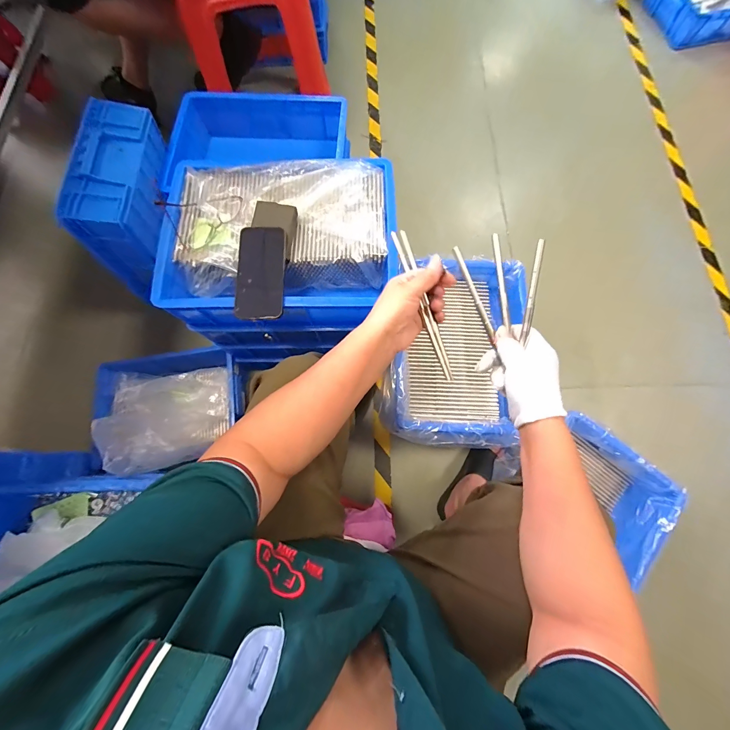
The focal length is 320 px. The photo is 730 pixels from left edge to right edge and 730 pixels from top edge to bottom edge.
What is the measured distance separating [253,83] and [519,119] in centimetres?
95.2

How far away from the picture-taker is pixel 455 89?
123.7cm

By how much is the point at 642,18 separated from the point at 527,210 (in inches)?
37.33

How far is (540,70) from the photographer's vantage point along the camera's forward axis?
4.090ft

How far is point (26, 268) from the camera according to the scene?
3.370 feet

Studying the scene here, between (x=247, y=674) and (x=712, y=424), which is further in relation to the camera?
(x=712, y=424)

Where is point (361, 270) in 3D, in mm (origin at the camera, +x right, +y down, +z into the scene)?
(-7, -175, 584)

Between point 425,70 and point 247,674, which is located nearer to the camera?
point 247,674

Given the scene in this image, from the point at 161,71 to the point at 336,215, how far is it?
3.677ft

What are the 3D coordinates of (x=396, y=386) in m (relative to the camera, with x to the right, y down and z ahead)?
(0.068, 0.047, 0.678)

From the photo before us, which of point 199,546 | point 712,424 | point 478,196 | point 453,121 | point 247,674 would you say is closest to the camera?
point 247,674

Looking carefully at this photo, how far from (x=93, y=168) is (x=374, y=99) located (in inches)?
39.61

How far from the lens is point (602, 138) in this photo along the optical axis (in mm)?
1093

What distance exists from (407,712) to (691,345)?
1.07 metres

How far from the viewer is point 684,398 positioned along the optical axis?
2.755ft

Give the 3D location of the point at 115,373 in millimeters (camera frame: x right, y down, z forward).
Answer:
(-650, 23, 823)

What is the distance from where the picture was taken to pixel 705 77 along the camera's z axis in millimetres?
1158

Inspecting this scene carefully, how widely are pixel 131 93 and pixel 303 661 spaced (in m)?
1.63

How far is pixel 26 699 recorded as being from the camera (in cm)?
12.3

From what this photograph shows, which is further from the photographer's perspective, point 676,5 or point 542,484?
point 676,5

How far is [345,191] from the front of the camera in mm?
589

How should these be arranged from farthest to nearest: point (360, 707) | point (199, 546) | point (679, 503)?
point (679, 503) > point (199, 546) > point (360, 707)

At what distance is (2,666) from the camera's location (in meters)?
0.13
